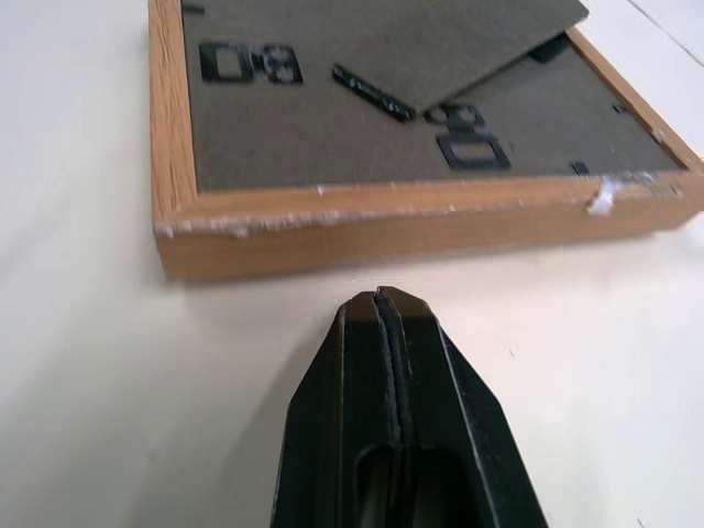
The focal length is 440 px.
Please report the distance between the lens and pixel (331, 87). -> 12.4 cm
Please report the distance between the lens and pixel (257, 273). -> 10.0 cm
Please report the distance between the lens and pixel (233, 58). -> 12.3 cm
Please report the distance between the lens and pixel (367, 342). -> 7.0 cm
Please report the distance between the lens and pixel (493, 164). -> 11.9 cm
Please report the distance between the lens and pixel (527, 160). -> 12.3 cm
